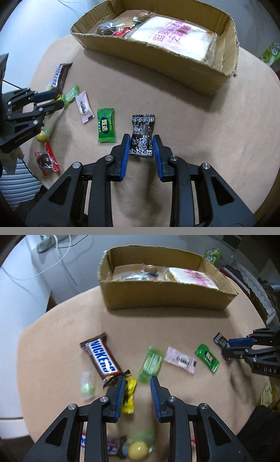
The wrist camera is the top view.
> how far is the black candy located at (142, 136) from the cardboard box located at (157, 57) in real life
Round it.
The vector from the cardboard box located at (157, 57) to the black candy located at (142, 136) has a length of 9 cm.
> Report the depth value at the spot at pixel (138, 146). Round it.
The range from the camera to the spot at pixel (138, 146) is 12 cm.
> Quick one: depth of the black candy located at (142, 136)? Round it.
The distance from the camera to the black candy located at (142, 136) is 12 cm.
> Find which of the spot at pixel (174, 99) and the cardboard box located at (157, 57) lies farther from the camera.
Of the pair the spot at pixel (174, 99) and the cardboard box located at (157, 57), the one farther out is the spot at pixel (174, 99).
